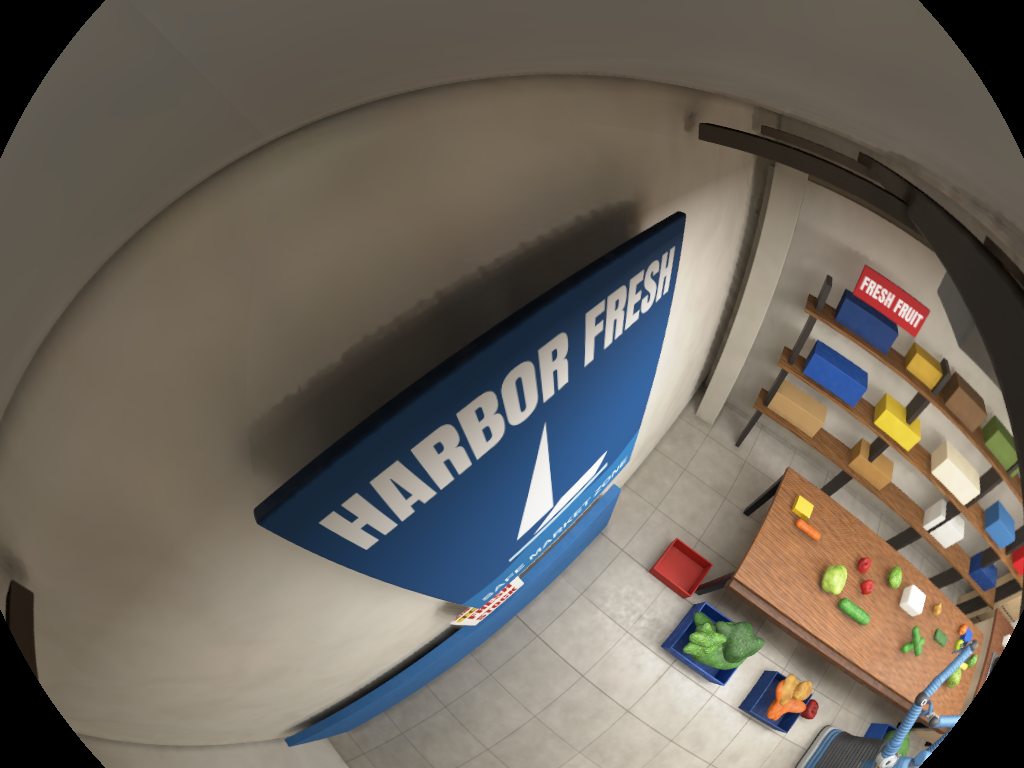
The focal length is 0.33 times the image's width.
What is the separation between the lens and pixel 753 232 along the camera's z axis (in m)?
2.26

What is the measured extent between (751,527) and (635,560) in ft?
4.00

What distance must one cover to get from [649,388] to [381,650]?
1.78 m

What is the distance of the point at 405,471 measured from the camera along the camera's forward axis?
0.49 metres

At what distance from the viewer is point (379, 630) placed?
3.554 feet

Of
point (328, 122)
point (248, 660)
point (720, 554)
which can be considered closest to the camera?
point (328, 122)

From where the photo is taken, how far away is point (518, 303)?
695 mm

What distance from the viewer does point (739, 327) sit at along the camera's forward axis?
2344 millimetres

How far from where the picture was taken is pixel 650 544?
2.58 meters

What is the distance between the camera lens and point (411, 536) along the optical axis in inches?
23.41

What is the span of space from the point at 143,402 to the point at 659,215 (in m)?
1.31

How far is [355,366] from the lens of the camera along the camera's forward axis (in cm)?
49.9

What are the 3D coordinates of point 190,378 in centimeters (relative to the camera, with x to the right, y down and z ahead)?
(-42.6, -0.7, 30.2)

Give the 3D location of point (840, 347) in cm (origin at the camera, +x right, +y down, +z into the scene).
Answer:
(285.3, -31.7, 192.5)

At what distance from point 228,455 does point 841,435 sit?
4.25 meters

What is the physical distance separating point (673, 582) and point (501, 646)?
148.7 cm

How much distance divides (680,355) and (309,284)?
213.8 cm

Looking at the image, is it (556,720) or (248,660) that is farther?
(556,720)

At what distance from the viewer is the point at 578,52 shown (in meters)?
0.17

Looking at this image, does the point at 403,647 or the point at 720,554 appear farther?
the point at 720,554

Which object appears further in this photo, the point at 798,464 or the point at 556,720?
the point at 798,464

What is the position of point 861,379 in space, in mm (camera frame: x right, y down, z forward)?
(2625, -34, 1553)

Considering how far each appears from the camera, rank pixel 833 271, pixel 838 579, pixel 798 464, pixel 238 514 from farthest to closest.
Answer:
1. pixel 798 464
2. pixel 833 271
3. pixel 838 579
4. pixel 238 514
